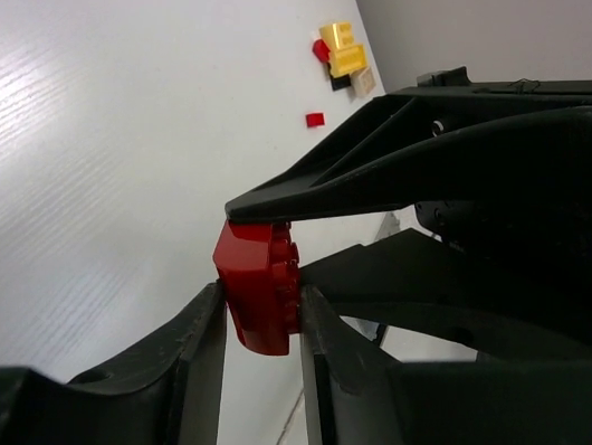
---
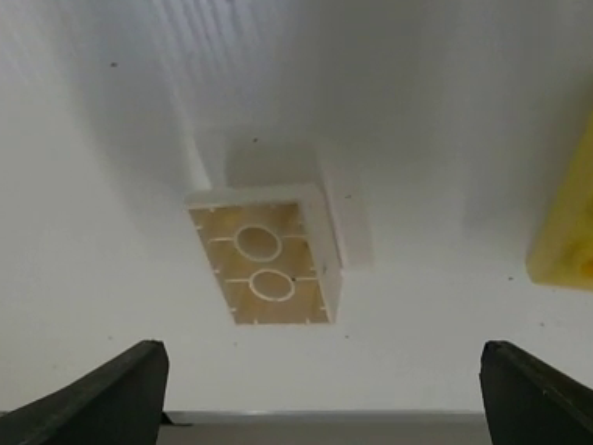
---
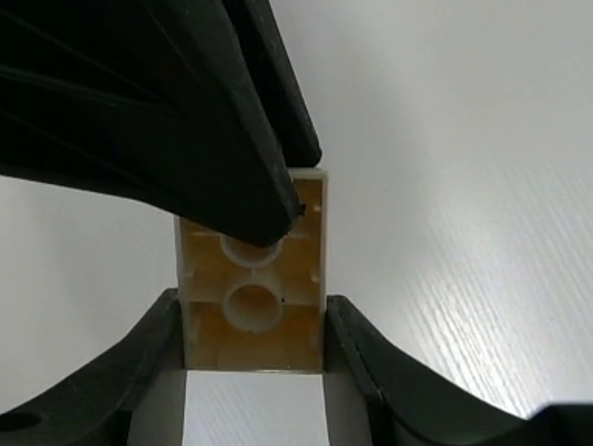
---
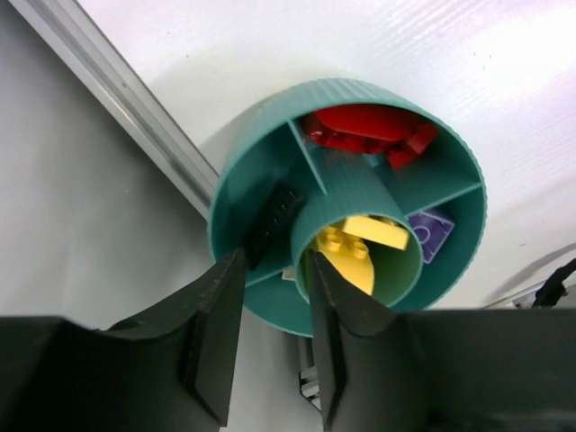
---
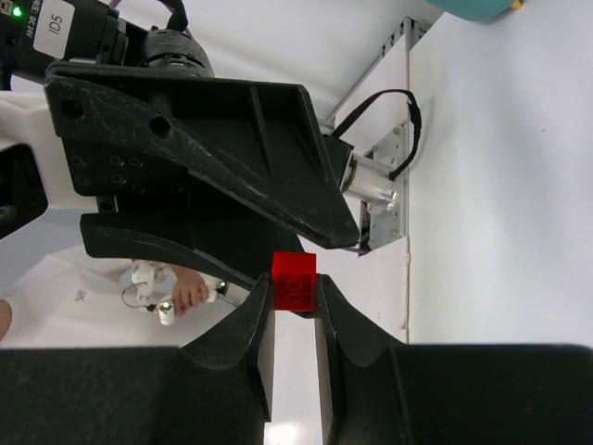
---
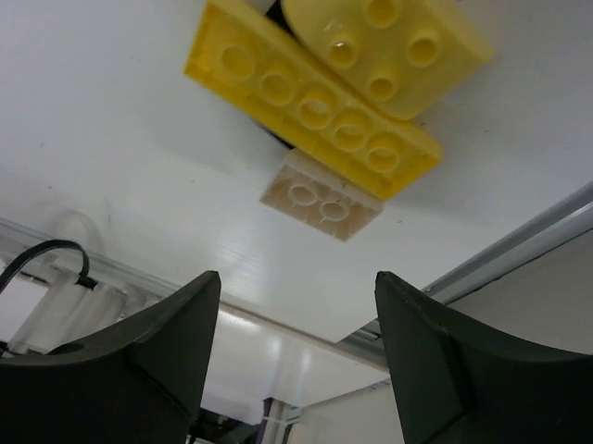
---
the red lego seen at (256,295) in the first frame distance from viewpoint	13.4 cm
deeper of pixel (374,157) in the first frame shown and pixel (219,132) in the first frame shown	pixel (219,132) in the first frame shown
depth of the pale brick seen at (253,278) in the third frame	12.9 cm
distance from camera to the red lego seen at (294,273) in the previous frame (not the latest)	13.1 cm
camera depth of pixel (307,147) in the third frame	12.1 cm
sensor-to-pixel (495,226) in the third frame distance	32.6 cm
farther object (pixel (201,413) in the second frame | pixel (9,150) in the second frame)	pixel (201,413) in the second frame
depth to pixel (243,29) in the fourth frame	22.0 cm
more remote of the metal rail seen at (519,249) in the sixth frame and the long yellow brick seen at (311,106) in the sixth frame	the metal rail
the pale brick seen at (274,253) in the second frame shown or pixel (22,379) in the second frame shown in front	the pale brick seen at (274,253) in the second frame shown
